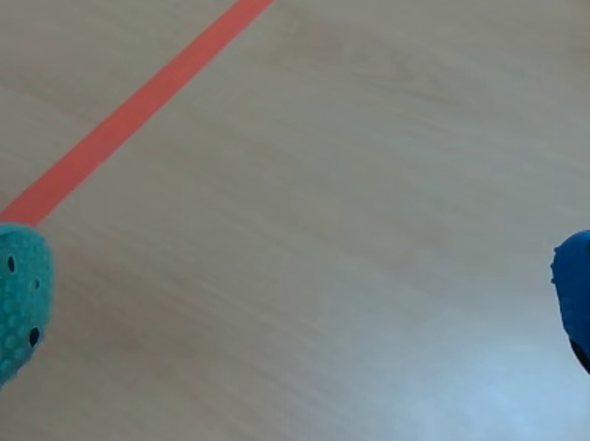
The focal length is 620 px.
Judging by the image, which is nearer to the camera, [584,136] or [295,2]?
[584,136]

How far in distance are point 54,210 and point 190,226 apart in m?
0.071

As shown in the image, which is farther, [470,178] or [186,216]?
[470,178]

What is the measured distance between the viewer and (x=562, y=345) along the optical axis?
30.3 centimetres

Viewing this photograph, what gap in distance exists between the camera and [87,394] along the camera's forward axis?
0.281 meters

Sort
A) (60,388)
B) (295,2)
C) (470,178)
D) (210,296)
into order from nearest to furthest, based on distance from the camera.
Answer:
(60,388) < (210,296) < (470,178) < (295,2)

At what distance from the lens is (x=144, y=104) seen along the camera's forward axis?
386 mm

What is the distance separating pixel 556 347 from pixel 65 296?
245 mm

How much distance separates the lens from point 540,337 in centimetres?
30.6

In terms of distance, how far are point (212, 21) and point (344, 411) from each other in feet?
0.934

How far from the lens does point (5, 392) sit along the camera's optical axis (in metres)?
0.279

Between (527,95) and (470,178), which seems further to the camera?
(527,95)

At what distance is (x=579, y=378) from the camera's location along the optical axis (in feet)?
0.960

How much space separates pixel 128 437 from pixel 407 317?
0.141 metres

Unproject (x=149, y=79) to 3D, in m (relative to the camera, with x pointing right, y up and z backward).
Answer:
(-0.090, 0.088, -0.399)

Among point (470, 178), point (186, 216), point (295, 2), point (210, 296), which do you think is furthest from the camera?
point (295, 2)

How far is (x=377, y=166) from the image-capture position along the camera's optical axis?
0.368 m

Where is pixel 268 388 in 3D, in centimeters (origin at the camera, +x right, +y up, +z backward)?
(-1.2, -7.8, -28.6)

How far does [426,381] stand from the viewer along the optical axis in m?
0.290

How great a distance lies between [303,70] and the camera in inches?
16.27

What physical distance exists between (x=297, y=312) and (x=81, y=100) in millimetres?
190

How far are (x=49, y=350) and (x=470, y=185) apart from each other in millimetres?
242

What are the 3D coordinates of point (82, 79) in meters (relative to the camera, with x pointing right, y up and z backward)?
(-0.129, 0.086, -0.395)
